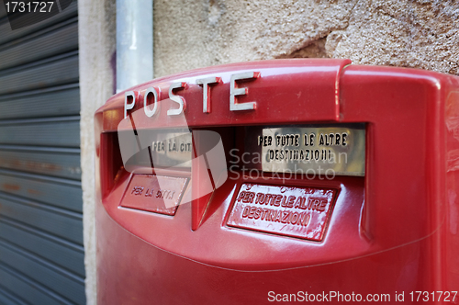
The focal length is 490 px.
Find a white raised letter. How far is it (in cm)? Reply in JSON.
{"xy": [240, 91], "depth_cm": 62.0}
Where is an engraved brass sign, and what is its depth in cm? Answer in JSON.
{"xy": [313, 150], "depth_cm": 65.9}
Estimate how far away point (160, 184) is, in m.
0.791
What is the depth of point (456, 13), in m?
0.785
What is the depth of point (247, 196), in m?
0.688
